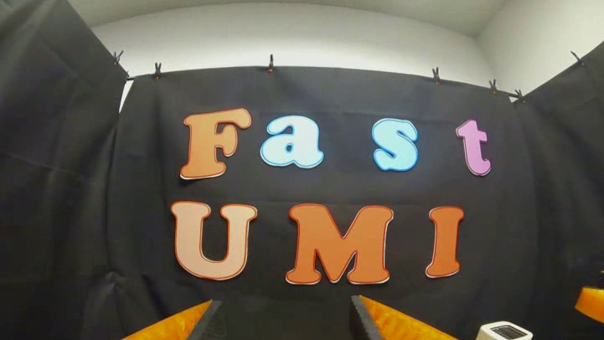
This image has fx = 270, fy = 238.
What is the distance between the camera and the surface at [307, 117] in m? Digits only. 1.062
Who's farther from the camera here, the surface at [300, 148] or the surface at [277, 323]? surface at [300, 148]
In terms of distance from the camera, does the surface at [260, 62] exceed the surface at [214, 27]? nope
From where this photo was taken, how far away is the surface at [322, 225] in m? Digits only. 0.861
